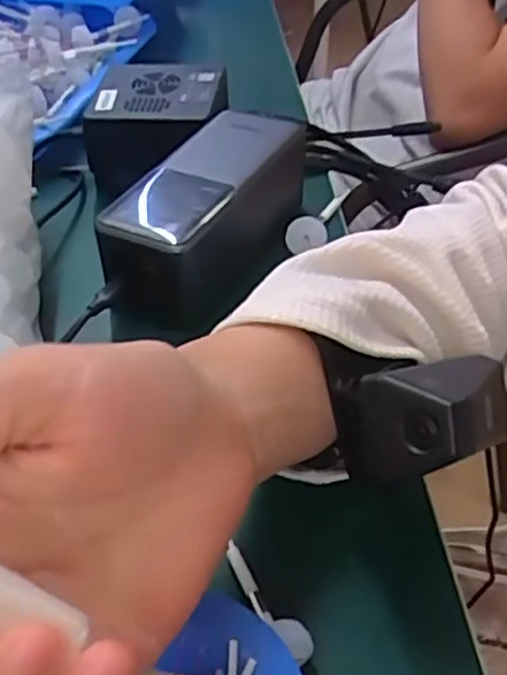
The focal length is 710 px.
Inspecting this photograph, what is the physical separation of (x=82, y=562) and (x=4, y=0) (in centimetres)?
52.5

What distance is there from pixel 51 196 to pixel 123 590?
0.339 m

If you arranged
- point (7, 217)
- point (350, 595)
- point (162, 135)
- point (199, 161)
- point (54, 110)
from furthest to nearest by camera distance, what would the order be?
point (54, 110) → point (162, 135) → point (199, 161) → point (7, 217) → point (350, 595)

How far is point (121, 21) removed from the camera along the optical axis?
1.806ft

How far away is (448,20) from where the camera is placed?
71.8 centimetres

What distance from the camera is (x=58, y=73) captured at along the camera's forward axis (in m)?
0.517

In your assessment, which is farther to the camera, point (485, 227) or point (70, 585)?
point (485, 227)

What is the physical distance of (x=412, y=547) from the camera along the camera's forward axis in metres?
0.253

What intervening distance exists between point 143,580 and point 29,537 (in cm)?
3.3

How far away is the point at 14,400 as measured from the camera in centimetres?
15.4

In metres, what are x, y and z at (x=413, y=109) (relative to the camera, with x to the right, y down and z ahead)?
(0.184, -0.263, 0.896)

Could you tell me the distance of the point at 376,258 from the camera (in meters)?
0.269

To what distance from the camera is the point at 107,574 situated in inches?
6.62

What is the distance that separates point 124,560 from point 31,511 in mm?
28

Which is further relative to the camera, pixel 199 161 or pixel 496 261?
pixel 199 161

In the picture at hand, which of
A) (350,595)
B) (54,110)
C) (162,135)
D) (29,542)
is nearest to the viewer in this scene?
(29,542)

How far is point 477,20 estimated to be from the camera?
28.19 inches

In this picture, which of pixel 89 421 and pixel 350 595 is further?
pixel 350 595

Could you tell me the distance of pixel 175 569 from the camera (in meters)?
0.178

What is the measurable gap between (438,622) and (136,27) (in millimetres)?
479

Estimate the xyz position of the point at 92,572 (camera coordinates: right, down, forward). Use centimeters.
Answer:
(-4.0, 5.8, 16.6)

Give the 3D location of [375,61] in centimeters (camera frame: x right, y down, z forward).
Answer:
(14.0, -32.3, 90.4)
